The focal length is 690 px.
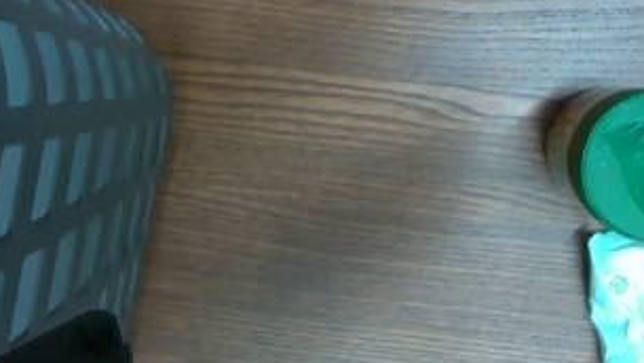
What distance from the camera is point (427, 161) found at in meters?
0.369

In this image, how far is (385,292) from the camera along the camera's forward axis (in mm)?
383

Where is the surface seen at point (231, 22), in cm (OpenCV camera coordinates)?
(-4.6, -8.5, 37.3)

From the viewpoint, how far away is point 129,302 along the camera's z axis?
380 millimetres

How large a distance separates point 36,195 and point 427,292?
220 millimetres

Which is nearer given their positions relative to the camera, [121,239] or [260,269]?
[121,239]

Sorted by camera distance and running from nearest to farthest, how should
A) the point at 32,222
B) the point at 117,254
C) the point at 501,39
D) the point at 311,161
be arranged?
the point at 32,222 → the point at 117,254 → the point at 501,39 → the point at 311,161

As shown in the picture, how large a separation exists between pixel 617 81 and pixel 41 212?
27.6cm

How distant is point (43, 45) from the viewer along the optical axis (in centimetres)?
21.2

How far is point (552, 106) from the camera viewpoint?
1.163ft

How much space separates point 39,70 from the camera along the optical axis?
206 mm

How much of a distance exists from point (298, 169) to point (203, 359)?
116mm

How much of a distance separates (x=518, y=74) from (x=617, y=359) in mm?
161

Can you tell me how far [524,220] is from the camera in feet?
1.200

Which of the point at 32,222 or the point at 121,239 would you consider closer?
the point at 32,222

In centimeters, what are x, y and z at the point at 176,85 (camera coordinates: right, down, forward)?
(-7.5, -5.2, 38.2)

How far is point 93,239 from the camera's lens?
283 mm

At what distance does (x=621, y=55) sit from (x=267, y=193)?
8.09 inches

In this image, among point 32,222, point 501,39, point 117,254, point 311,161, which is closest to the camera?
point 32,222

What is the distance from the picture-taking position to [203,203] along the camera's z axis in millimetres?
390

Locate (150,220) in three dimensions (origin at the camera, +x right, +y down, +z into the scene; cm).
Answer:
(-8.7, 1.9, 39.2)

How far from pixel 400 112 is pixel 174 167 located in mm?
124

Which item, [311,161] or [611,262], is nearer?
[611,262]
